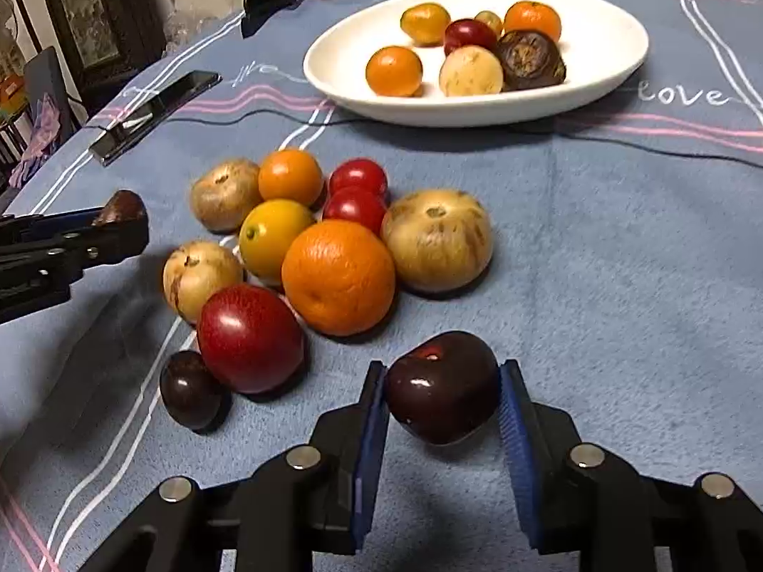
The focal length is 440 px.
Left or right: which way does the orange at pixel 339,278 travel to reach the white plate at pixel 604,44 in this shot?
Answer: right
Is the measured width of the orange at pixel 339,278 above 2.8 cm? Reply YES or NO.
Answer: YES
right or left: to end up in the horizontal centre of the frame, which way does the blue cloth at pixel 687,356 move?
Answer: left
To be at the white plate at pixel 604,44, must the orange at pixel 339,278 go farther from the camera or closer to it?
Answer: farther
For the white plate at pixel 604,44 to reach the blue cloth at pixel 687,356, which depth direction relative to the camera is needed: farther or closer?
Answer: closer
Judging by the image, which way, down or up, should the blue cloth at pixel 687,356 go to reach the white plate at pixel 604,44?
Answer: up
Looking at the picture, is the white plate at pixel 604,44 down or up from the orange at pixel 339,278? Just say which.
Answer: up
